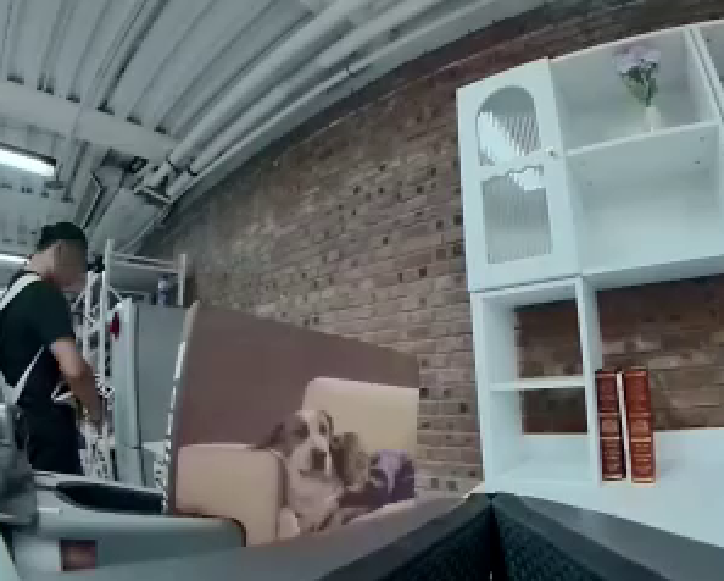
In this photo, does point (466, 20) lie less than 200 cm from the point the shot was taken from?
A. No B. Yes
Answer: B
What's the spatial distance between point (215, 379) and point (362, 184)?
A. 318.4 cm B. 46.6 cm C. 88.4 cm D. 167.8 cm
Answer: D
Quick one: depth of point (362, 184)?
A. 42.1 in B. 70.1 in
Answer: B
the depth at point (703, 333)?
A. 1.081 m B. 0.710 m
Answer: B
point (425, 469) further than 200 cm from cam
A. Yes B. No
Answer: B
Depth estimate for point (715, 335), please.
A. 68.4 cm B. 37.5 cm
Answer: A
